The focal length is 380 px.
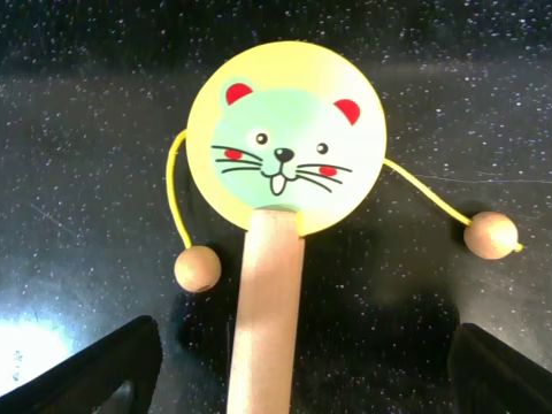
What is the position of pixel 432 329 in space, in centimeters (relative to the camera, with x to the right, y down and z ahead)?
(4.2, 3.3, 9.6)

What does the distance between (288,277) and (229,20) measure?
0.243 ft

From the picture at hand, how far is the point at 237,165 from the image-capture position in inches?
3.26

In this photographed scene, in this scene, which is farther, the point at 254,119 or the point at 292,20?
the point at 292,20

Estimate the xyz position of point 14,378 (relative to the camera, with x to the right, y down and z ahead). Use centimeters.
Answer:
(-7.3, 4.9, 11.1)

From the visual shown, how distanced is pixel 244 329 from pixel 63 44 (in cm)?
9.6

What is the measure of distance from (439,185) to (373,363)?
0.167ft

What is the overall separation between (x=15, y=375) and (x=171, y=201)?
6.7cm

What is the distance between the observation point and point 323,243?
0.10m

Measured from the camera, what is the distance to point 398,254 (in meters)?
0.10

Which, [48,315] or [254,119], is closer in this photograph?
[254,119]

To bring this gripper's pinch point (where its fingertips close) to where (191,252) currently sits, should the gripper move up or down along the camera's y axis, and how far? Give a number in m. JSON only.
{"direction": "up", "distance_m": 0.020}

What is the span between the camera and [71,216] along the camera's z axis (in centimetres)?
11.1

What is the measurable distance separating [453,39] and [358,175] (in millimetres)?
53

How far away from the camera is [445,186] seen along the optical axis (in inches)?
3.85

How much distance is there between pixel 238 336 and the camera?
0.09 meters

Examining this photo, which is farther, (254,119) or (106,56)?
(106,56)

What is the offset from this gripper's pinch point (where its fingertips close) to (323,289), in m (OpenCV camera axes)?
(0.005, -0.009, 0.002)

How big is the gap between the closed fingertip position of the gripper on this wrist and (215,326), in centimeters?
2.5

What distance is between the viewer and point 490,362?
0.07 metres

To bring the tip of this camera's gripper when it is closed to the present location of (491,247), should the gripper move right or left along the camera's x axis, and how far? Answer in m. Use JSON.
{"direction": "right", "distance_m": 0.045}

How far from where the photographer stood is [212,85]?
0.270 feet

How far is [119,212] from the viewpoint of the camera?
0.11 metres

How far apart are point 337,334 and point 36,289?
8.6cm

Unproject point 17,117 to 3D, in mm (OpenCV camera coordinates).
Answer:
(-74, -26, 114)
